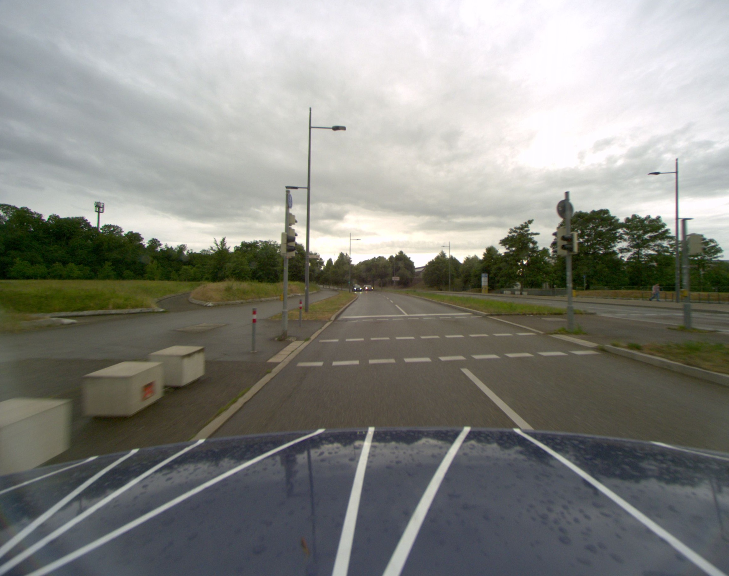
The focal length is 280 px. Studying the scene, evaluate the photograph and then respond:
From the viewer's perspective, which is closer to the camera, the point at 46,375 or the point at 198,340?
the point at 46,375

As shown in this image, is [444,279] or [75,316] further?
[444,279]

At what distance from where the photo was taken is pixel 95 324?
10521 mm

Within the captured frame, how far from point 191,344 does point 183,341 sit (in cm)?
68

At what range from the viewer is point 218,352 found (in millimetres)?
6764

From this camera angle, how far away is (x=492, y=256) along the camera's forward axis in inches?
2121

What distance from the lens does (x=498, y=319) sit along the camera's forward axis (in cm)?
1220

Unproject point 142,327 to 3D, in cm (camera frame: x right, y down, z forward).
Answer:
(-760, 136, 995)

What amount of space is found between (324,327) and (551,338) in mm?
7641

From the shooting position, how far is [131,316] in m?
12.8

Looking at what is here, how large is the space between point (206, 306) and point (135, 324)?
250 inches

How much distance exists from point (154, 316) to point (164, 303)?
9.41 metres

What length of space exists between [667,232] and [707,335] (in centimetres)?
4523

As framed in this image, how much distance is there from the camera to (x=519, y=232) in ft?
144

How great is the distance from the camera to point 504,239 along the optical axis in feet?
146

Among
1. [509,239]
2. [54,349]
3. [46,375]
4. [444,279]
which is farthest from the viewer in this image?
[444,279]

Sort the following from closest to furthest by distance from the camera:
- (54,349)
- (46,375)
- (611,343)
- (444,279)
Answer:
(46,375), (54,349), (611,343), (444,279)

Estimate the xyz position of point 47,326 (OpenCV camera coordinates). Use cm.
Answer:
(-969, 120, 898)

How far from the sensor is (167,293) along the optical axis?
27566 millimetres

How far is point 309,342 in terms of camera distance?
26.8 ft

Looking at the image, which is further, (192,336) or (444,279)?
(444,279)

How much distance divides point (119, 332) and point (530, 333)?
13112 millimetres

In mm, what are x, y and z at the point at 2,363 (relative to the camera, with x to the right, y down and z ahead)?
(-7028, 1461, 5725)
